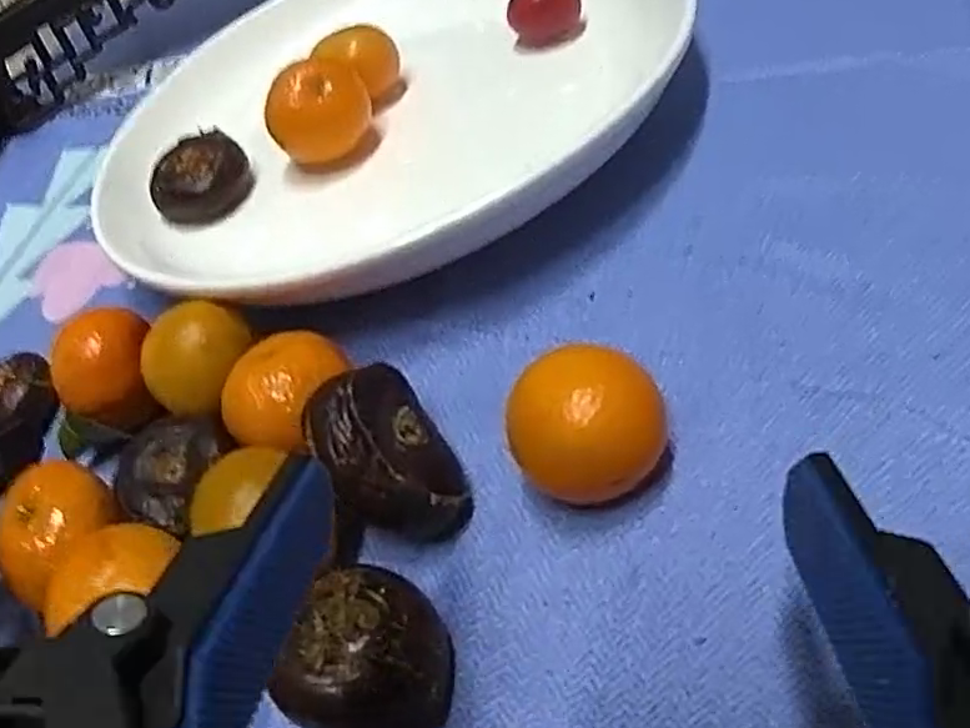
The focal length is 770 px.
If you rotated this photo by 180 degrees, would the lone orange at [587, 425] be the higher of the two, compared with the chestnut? no
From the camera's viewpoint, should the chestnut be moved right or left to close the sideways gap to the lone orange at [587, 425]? right
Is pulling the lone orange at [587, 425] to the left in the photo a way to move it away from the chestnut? no
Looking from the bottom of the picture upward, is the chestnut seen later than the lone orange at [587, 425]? no
